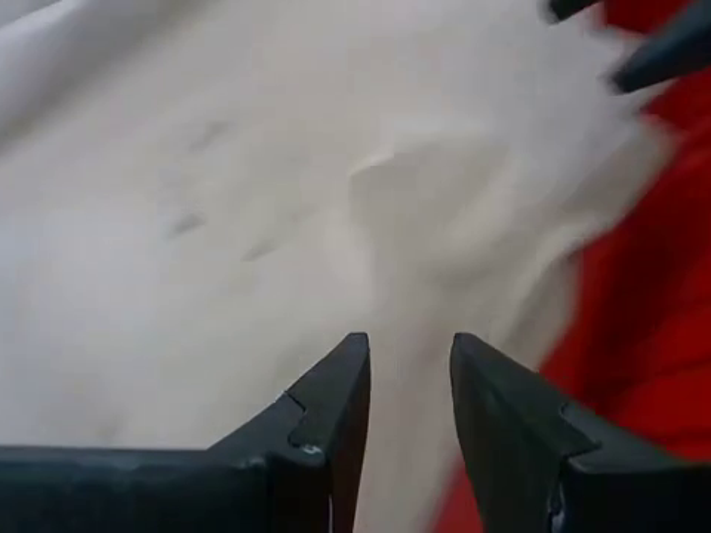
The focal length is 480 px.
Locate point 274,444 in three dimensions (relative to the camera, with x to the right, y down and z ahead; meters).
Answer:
(-0.010, 0.022, 0.058)

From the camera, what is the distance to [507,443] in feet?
0.234

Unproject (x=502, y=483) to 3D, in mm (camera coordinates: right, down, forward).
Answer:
(23, 34, 74)

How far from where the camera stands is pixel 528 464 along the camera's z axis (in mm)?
65

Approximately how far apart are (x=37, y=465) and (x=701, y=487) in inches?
1.97

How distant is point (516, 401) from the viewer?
0.071 metres

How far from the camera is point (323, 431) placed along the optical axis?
0.062 m

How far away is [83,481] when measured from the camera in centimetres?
3.5

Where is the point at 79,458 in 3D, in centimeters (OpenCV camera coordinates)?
(-2.1, 1.4, 3.5)

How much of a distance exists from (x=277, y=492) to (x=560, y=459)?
37mm

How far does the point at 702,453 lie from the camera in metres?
0.157

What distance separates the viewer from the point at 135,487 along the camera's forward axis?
3.5 cm

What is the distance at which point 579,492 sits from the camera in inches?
2.06

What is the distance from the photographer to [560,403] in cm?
7.1

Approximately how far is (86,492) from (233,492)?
0.037ft
